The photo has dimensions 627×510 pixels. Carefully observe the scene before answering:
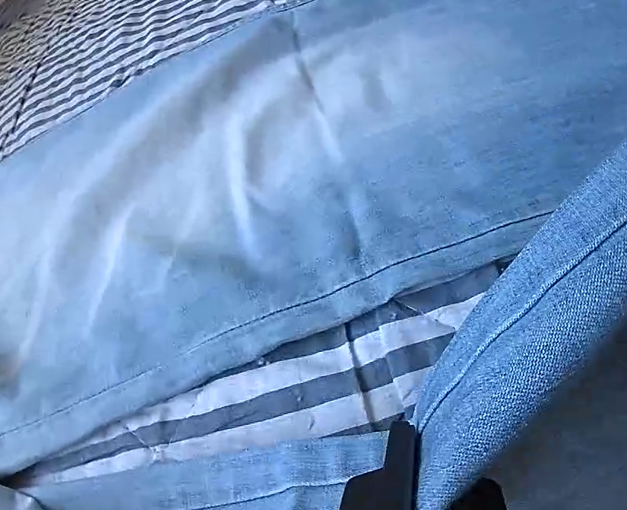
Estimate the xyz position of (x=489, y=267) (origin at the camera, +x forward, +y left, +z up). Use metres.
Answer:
(0.188, -0.074, -0.005)

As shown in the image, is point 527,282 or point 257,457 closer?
point 527,282

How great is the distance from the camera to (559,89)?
0.22 m

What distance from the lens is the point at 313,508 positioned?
153 mm

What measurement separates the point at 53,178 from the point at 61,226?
5.9 centimetres

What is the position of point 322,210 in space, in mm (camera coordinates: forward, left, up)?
(216, -4, 20)

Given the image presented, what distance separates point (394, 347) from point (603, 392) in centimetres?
8.3

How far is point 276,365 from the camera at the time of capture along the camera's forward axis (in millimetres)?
190

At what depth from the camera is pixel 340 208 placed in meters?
0.21

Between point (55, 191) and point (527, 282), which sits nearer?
point (527, 282)

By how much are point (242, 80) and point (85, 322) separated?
165mm

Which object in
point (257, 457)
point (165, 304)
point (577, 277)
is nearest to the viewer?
point (577, 277)

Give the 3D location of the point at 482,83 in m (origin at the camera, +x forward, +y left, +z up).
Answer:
(0.236, -0.088, 0.097)

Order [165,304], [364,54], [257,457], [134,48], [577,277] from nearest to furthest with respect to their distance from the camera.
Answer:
[577,277]
[257,457]
[165,304]
[364,54]
[134,48]

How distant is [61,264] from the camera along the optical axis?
252mm

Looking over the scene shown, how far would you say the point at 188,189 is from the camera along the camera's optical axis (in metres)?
0.24

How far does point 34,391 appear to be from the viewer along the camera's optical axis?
0.700 feet

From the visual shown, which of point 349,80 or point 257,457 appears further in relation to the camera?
point 349,80

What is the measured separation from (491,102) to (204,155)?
0.515ft

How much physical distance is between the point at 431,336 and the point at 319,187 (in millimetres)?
89

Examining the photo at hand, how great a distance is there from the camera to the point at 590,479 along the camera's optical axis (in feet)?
0.42

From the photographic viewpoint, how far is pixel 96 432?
19.8 centimetres

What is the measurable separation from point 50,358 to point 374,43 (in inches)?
10.14
